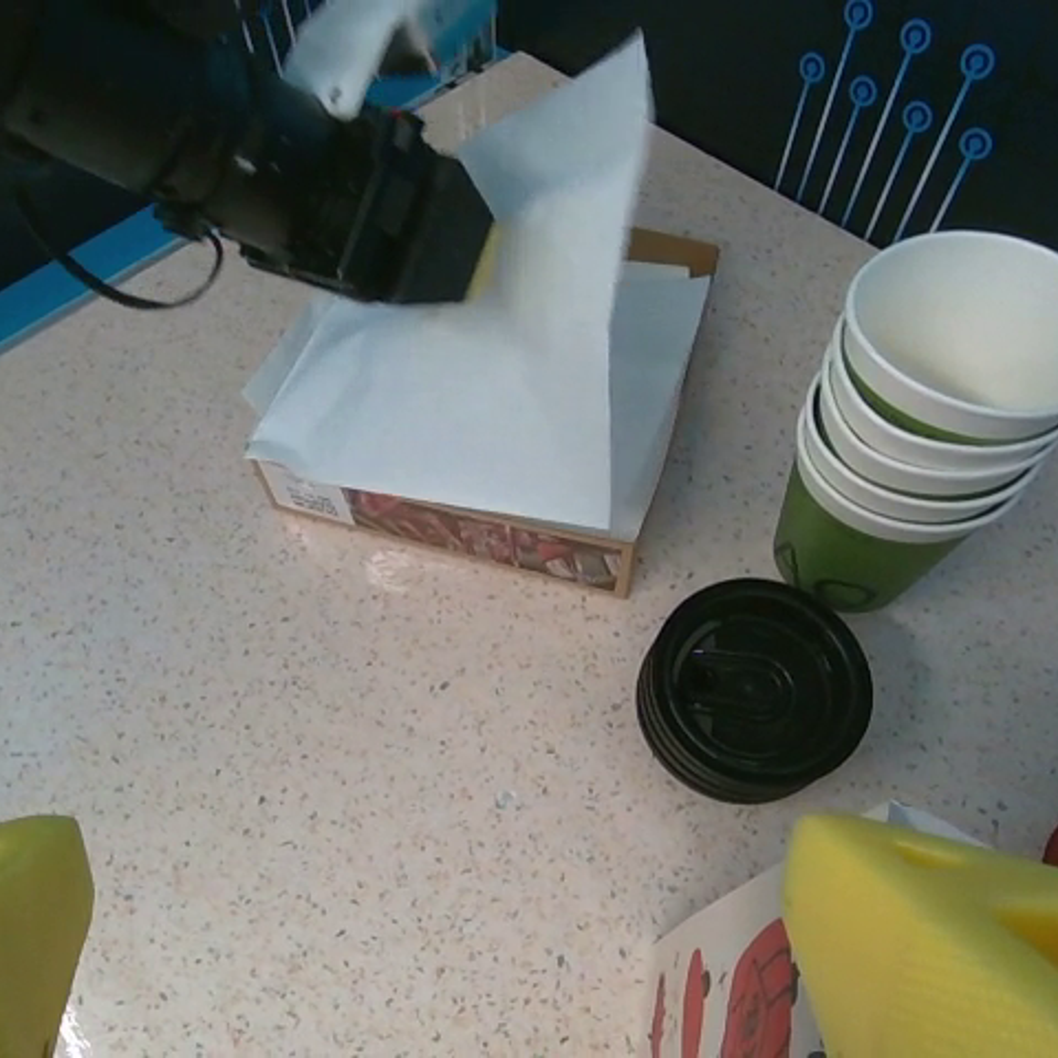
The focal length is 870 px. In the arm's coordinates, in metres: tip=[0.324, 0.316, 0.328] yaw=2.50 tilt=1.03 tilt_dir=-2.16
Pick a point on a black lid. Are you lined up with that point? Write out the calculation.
Black lid: pixel (754, 677)
Where the gripper would land if lowered straight down: (505, 1028)
Gap right in the picture ~ 0.118 m
Gap up in the picture ~ 0.132 m
Picture right, in the arm's axes = (cos(yaw), sin(yaw)) = (cos(2.50), sin(2.50)) = (-0.801, 0.598)
Picture up, in the arm's axes = (-sin(yaw), cos(yaw)) = (-0.598, -0.801)
Move = gap right * picture right + gap up * picture up = 0.118 * (-0.801, 0.598) + 0.132 * (-0.598, -0.801) = (-0.173, -0.035) m
New position = tip + move = (0.324, 0.316) + (-0.173, -0.035) = (0.151, 0.281) m
Distance to move = sqrt((-0.173)**2 + (-0.035)**2) = 0.177 m
Lined up (within 0.02 m)? 0.177 >= 0.02, so no
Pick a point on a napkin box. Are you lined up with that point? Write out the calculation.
Napkin box: pixel (591, 560)
Where the gripper would land if lowered straight down: (505, 1028)
Gap right in the picture ~ 0.054 m
Gap up in the picture ~ 0.201 m
Picture right, in the arm's axes = (cos(yaw), sin(yaw)) = (cos(2.50), sin(2.50)) = (-0.801, 0.598)
Picture up, in the arm's axes = (-sin(yaw), cos(yaw)) = (-0.598, -0.801)
Move = gap right * picture right + gap up * picture up = 0.054 * (-0.801, 0.598) + 0.201 * (-0.598, -0.801) = (-0.163, -0.129) m
New position = tip + move = (0.324, 0.316) + (-0.163, -0.129) = (0.161, 0.187) m
Distance to move = sqrt((-0.163)**2 + (-0.129)**2) = 0.208 m
Lined up (within 0.02 m)? 0.208 >= 0.02, so no
